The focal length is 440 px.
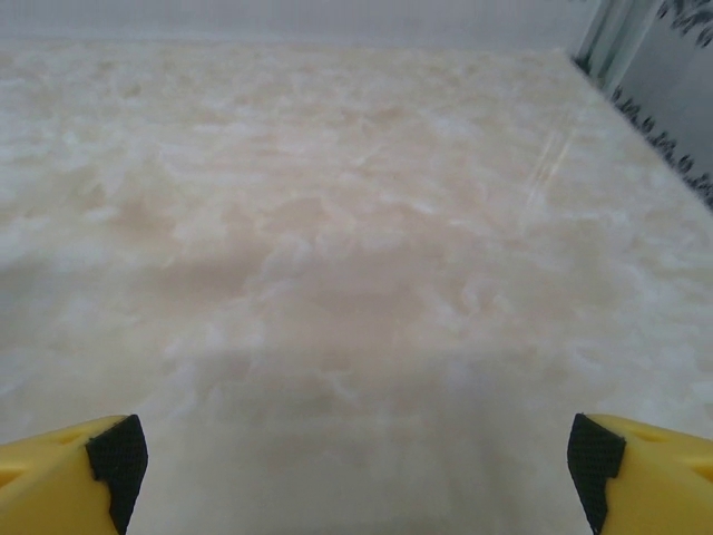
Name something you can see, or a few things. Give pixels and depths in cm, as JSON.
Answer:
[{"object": "corner post", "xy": [607, 38], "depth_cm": 42.3}, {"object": "table", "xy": [335, 223], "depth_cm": 24.0}]

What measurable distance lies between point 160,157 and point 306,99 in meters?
0.116

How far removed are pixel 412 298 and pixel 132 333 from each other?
126mm

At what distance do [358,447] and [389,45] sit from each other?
36.1 cm

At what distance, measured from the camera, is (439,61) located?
1.255ft

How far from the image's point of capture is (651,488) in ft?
0.228

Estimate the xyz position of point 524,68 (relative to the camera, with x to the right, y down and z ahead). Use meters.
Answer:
(0.149, -0.181, 0.387)

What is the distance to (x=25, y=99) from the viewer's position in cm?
29.6

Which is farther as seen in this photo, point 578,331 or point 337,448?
point 578,331

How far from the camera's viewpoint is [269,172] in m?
0.265

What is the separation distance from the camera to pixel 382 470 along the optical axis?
6.24 inches

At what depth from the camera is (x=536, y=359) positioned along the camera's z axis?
0.636ft

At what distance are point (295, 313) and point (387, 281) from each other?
0.048m

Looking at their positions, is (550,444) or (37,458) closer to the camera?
(37,458)

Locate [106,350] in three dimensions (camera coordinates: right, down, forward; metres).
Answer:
(-0.104, 0.033, 0.181)

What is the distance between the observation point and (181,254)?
218 mm

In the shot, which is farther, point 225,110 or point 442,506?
point 225,110

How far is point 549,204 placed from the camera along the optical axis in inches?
10.42
